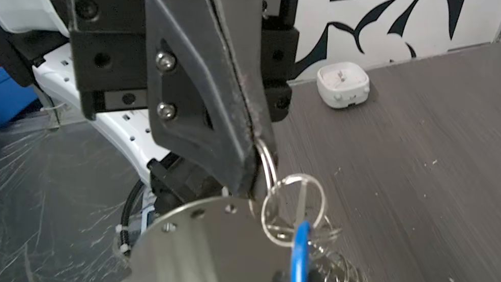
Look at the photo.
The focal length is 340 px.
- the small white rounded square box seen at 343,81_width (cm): 10
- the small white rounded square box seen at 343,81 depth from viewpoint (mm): 660
